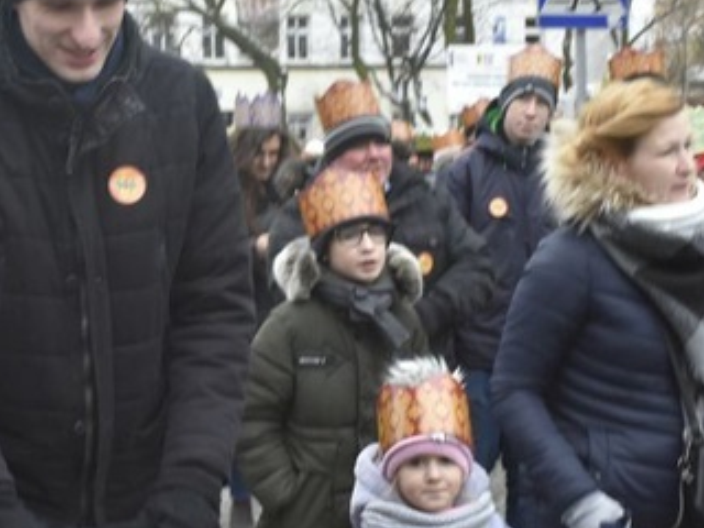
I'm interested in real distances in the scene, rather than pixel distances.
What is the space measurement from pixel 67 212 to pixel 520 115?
5.28 meters

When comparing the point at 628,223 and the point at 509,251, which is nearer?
the point at 628,223

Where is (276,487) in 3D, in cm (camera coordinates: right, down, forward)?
(-23, 66, 578)

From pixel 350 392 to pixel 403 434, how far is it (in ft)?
4.43

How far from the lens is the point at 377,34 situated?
126ft

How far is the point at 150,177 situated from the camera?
150 inches

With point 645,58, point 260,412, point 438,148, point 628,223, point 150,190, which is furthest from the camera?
point 438,148

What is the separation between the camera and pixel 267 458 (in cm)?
583

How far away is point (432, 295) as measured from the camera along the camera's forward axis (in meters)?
7.63

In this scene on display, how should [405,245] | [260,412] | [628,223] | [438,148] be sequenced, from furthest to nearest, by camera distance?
[438,148] > [405,245] > [260,412] > [628,223]

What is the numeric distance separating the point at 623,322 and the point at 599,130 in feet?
1.49

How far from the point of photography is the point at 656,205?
178 inches

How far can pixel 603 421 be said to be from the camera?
15.0 feet

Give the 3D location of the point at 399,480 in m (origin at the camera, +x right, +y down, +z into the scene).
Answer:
(0.11, 0.51, 4.60)

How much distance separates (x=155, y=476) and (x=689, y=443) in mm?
1321

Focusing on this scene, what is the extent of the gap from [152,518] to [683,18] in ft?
108

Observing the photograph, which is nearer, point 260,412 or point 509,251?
point 260,412

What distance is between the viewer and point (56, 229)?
373 centimetres

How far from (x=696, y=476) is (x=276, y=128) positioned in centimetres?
685

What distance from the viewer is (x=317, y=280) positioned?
20.0 ft

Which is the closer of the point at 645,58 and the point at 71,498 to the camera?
the point at 71,498

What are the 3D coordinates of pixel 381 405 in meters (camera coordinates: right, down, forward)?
(0.07, 0.34, 4.67)

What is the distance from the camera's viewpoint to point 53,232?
3729 mm
